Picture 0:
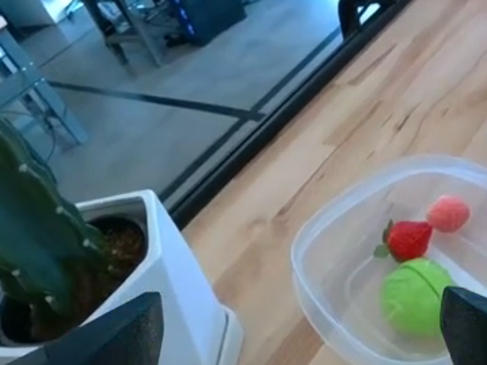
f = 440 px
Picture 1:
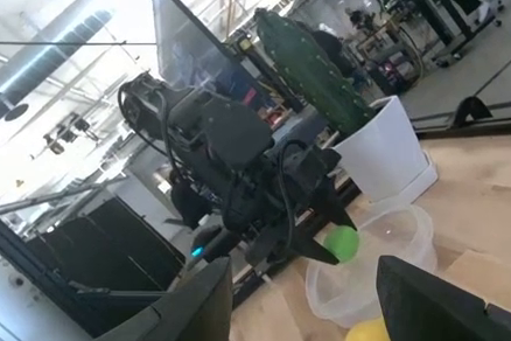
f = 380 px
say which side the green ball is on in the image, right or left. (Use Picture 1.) right
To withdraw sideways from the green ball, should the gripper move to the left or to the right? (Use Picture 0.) left
